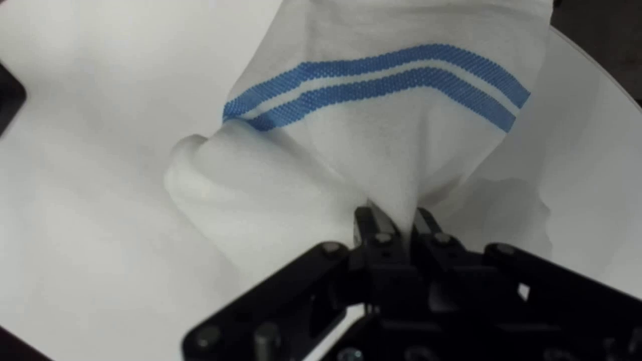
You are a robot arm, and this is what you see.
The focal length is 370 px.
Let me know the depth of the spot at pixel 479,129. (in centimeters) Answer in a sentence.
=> I'd say 18.7 cm.
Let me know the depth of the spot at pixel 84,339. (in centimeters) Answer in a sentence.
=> I'd say 46.0 cm.
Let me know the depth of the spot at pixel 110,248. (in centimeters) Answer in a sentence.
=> I'd say 40.7 cm.
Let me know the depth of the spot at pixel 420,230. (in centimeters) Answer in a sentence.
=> I'd say 13.9 cm.
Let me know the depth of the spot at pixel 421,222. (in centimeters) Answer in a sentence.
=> I'd say 14.5 cm.
